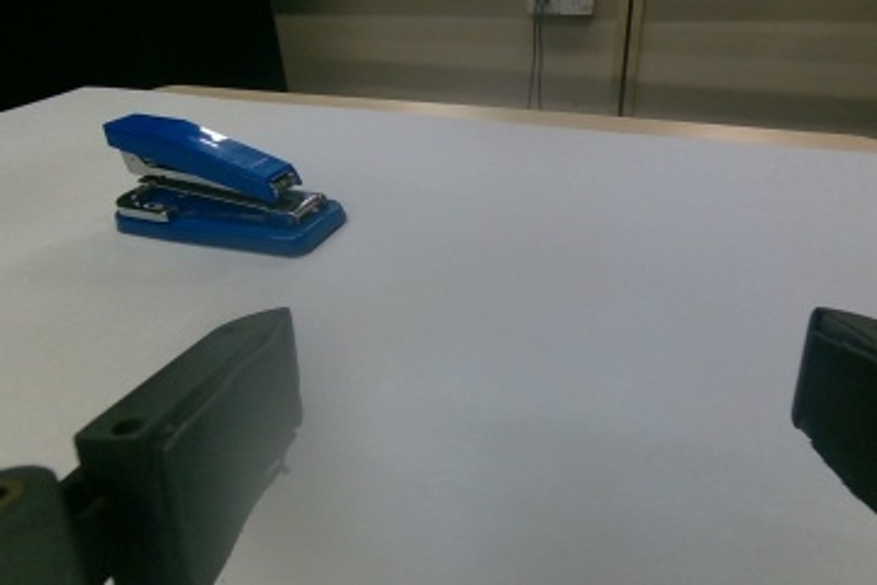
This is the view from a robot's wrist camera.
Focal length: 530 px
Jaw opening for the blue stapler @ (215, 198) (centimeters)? 5.7 cm.
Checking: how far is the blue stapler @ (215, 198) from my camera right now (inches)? 11.4 in.
